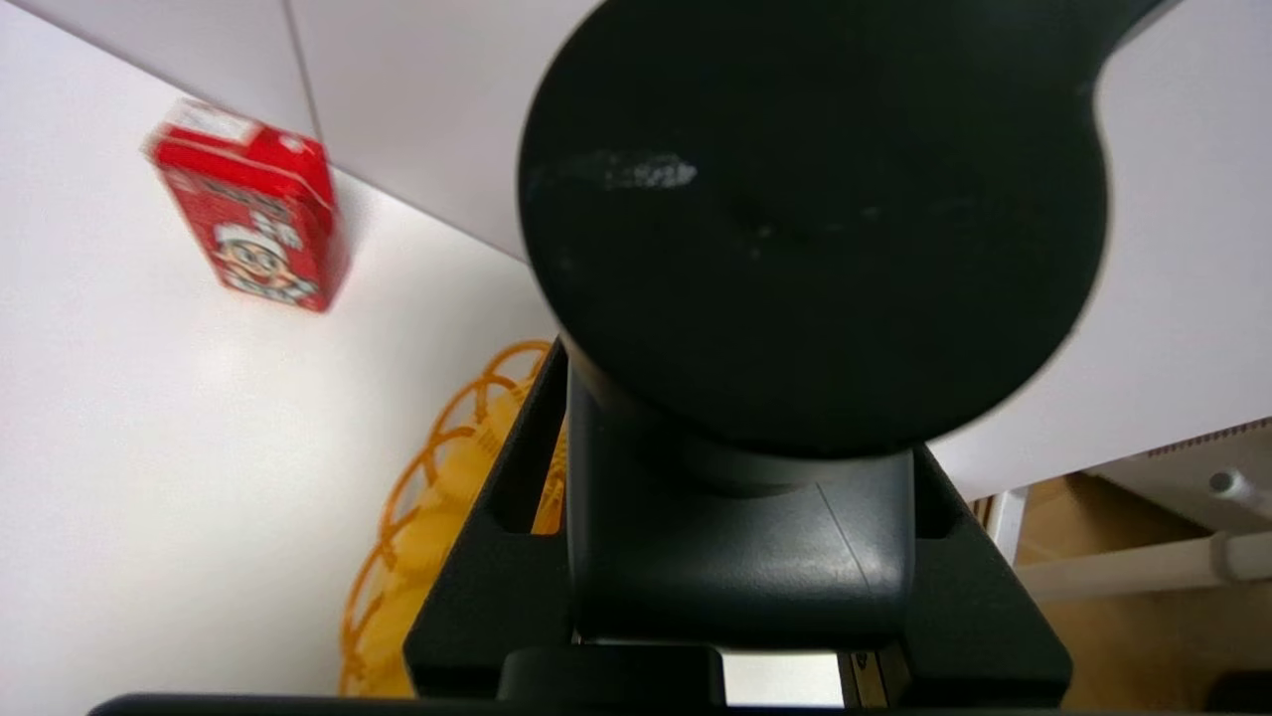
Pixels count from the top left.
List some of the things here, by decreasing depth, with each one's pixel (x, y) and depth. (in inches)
1. white pipe: [1221, 559], 30.3 in
2. yellow wicker basket: [427, 507], 9.4 in
3. red candy box: [258, 199], 9.3 in

